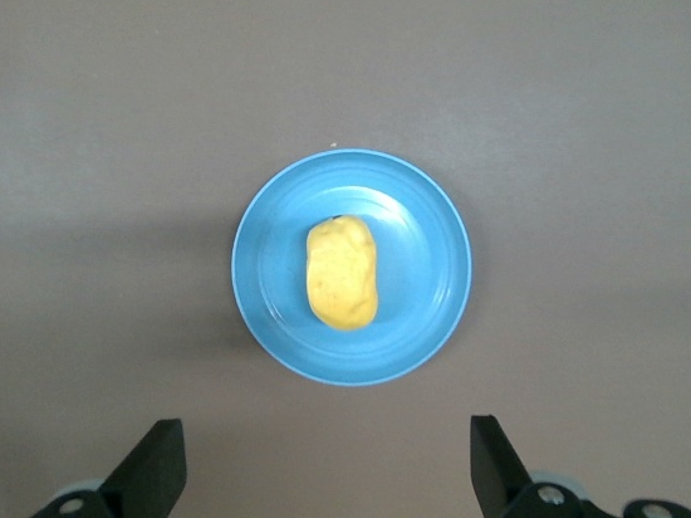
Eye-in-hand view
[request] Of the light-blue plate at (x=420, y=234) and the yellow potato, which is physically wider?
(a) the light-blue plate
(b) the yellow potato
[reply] a
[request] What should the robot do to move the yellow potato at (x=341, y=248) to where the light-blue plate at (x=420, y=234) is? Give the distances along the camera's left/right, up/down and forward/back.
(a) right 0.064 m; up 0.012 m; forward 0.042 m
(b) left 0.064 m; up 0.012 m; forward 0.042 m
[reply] a
